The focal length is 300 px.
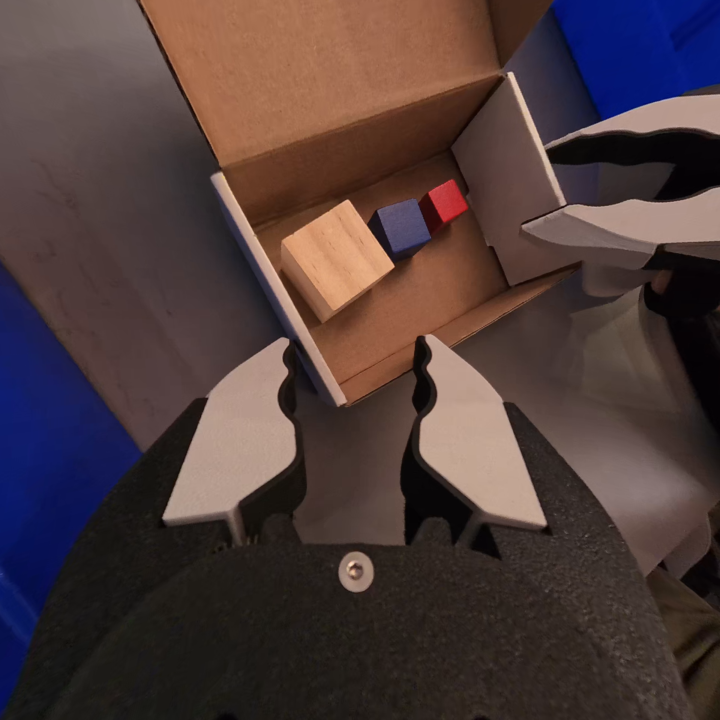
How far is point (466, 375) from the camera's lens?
102mm

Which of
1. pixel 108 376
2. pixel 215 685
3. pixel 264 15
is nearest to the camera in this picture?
pixel 215 685

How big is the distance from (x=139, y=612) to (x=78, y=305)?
16.2cm

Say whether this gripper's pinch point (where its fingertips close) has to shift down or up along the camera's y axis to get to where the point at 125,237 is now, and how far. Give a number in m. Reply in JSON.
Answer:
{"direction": "up", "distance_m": 0.054}

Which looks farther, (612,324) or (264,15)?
(612,324)

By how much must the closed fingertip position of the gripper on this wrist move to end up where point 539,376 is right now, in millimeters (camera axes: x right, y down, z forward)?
(128, 20, 71)

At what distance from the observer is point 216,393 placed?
0.092 m

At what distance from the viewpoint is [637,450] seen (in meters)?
0.234

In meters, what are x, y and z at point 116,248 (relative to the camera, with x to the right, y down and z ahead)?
(-0.124, -0.056, 0.153)

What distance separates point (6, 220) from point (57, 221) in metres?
0.020

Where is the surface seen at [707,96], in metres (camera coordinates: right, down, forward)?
(0.157, -0.119, 0.136)

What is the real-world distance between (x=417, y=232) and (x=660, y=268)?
0.109 m

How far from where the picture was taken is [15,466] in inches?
3.08

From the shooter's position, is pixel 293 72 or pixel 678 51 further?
pixel 678 51

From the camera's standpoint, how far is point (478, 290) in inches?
7.98

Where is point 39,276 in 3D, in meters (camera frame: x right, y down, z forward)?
(-0.154, -0.040, 0.145)

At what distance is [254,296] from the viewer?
169 mm

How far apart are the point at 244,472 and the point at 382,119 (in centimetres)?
15.3

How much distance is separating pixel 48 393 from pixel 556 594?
0.162 m

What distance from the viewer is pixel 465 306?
200mm

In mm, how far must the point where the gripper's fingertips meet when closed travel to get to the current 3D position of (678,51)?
265

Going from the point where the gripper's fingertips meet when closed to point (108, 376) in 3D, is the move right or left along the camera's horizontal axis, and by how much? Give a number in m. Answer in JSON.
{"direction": "left", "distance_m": 0.125}

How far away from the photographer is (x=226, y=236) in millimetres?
166

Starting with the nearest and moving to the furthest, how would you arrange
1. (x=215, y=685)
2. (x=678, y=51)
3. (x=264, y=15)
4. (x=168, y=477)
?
(x=215, y=685) → (x=168, y=477) → (x=264, y=15) → (x=678, y=51)

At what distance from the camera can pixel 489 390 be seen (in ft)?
0.315

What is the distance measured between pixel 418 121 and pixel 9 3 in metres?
0.204
